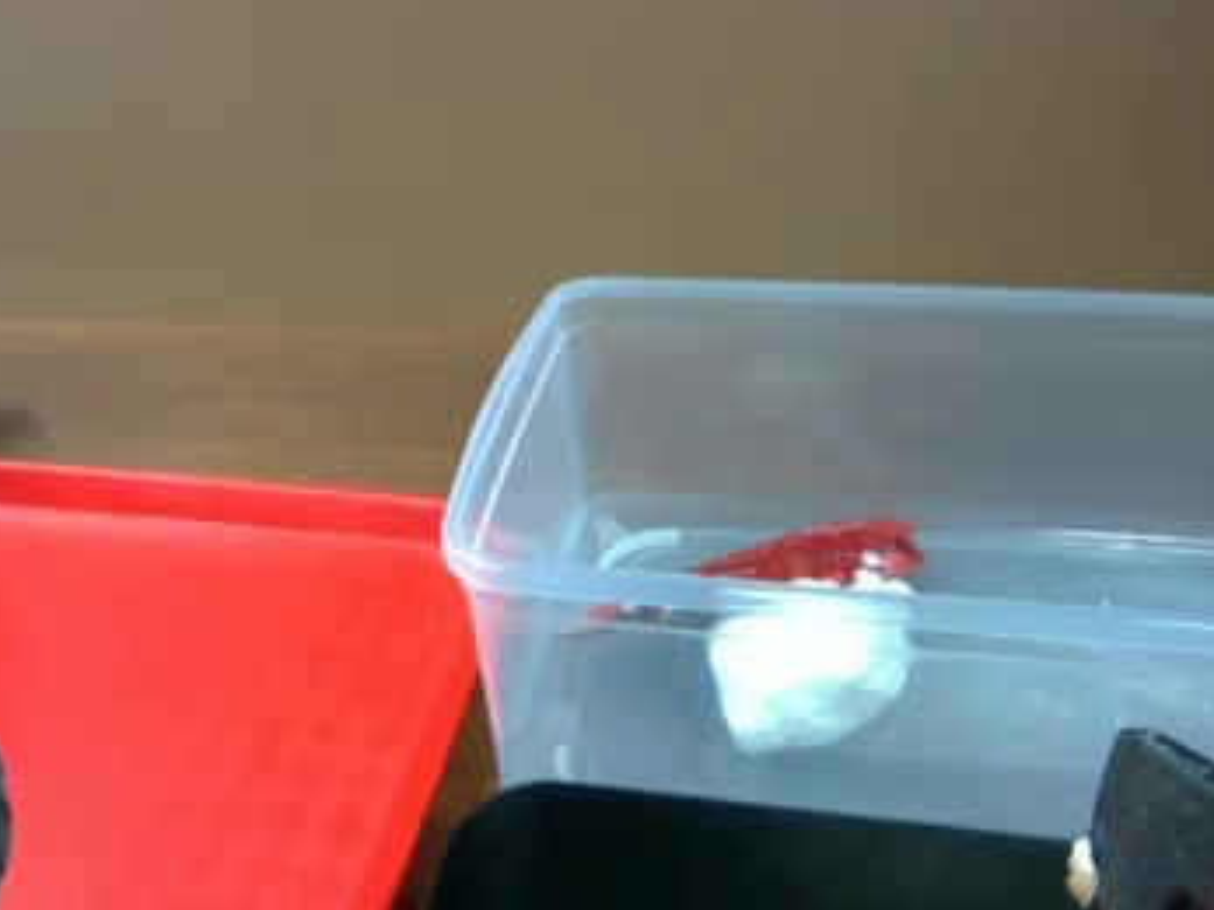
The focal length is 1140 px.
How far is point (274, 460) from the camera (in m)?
0.517
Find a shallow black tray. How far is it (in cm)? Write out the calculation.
Position in the image: (624, 880)
Endpoints: (435, 890), (1061, 890)
Span in the image = 1061 − 435 = 626 px
Real span ≈ 14.6 cm
Depth = focal length × real span ÷ span in the image = 1140 × 14.6 ÷ 626 = 26.6 cm
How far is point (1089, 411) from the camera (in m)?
0.396
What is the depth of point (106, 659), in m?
0.392
